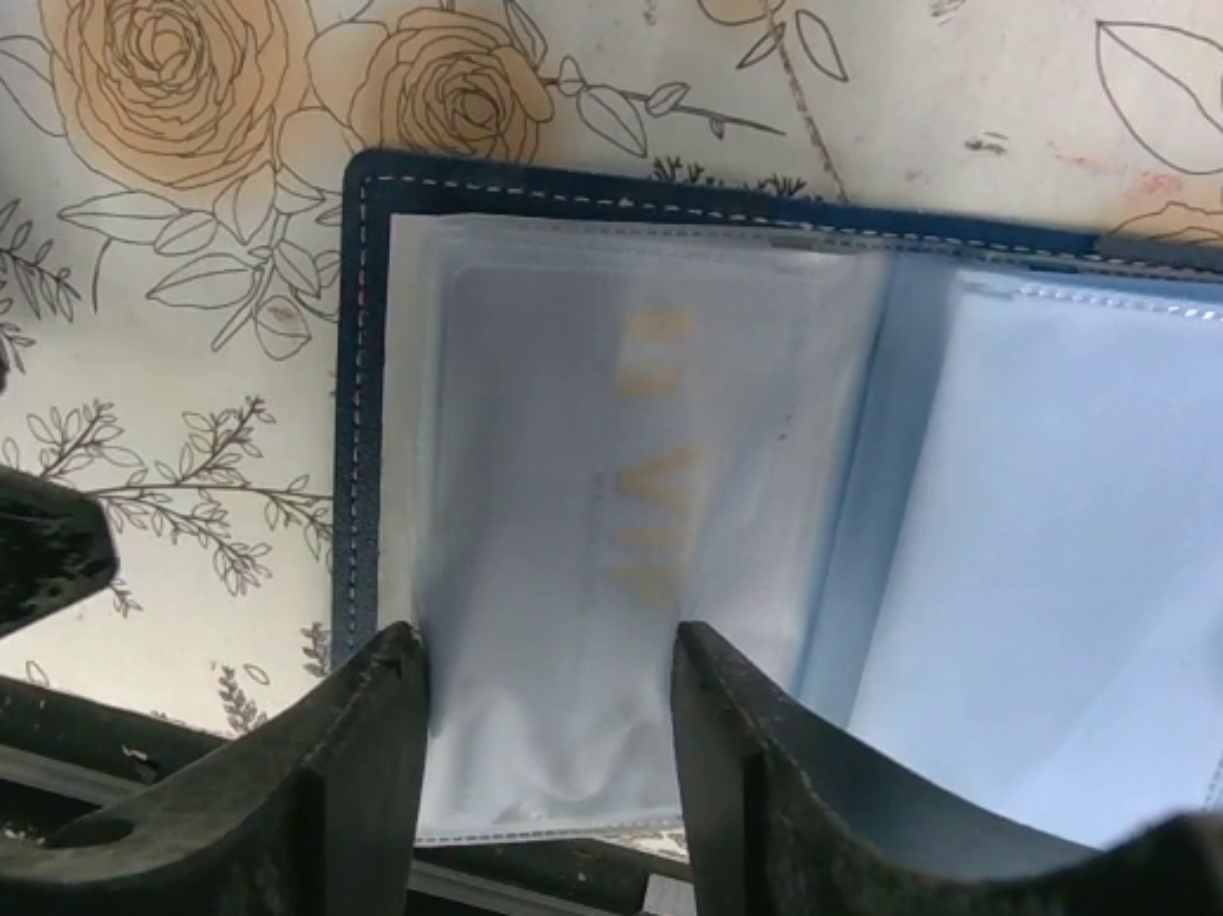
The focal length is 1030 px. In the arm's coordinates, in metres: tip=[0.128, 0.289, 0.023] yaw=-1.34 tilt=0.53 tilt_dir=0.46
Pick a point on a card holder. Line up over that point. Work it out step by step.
Card holder: pixel (931, 558)
Going straight down, the gripper lands at: (556, 624)
Error right in the picture ≈ 0.053 m
Error up in the picture ≈ 0.013 m
Picture right, in the arm's axes = (cos(yaw), sin(yaw)) = (cos(-1.34), sin(-1.34)) = (0.229, -0.973)
Picture up, in the arm's axes = (-sin(yaw), cos(yaw)) = (0.973, 0.229)
Move = error right × picture right + error up × picture up = 0.053 × (0.229, -0.973) + 0.013 × (0.973, 0.229) = (0.025, -0.049) m
Goal = tip + move = (0.128, 0.289) + (0.025, -0.049) = (0.153, 0.240) m
Length of the move = √(0.025² + (-0.049)²) = 0.055 m
Lined up before moving (within 0.02 m)? 0.055 ≥ 0.02, so no
